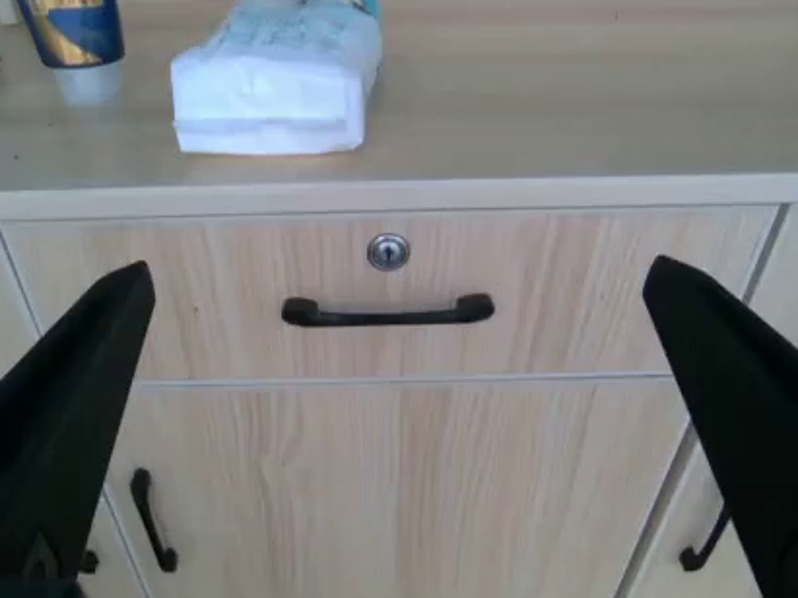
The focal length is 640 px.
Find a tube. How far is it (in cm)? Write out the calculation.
Position in the image: (94, 51)
Edges: (31, 33), (119, 20)
Span in the image = √((119 − 31)² + (33 − 20)²) = 89 px
Physical span ≈ 5.4 cm
Distance = focal length × physical span ÷ span in the image = 640 × 5.4 ÷ 89 = 38.8 cm
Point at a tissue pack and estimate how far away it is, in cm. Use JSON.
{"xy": [274, 82], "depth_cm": 28.0}
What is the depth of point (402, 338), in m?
0.334
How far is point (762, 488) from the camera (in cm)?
8.8
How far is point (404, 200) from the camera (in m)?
0.282
